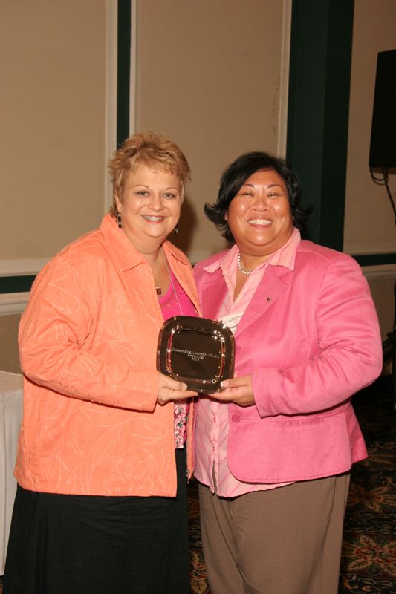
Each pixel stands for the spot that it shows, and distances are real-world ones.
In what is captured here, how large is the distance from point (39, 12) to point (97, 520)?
2513 millimetres

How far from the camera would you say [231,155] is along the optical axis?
4.46 metres

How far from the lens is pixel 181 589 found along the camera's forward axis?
209 centimetres

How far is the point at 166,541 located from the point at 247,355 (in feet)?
1.93

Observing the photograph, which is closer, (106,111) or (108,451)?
(108,451)

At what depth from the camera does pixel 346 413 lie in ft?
6.51

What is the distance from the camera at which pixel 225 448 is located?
1.96 m

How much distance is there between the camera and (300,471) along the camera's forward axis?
187cm

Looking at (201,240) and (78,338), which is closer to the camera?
(78,338)

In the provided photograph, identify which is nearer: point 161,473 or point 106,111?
point 161,473

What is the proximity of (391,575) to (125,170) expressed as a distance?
6.67ft

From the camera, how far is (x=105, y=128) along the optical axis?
3.71 meters

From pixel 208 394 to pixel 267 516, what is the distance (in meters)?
0.38

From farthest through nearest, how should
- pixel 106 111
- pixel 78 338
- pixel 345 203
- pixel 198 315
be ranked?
pixel 345 203, pixel 106 111, pixel 198 315, pixel 78 338

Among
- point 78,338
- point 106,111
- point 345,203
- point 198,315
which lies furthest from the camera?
point 345,203

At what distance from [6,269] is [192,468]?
174 centimetres

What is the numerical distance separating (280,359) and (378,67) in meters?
3.66

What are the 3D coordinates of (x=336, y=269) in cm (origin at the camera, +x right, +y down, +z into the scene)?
(37, -8, 189)

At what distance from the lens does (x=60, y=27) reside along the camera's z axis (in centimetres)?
345

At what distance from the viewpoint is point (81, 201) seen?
3674 mm

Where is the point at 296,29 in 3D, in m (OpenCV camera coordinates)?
(0.68, -1.85, 4.82)

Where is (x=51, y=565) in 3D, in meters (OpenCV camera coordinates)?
(-0.38, 0.70, 1.82)

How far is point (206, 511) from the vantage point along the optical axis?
6.93 feet
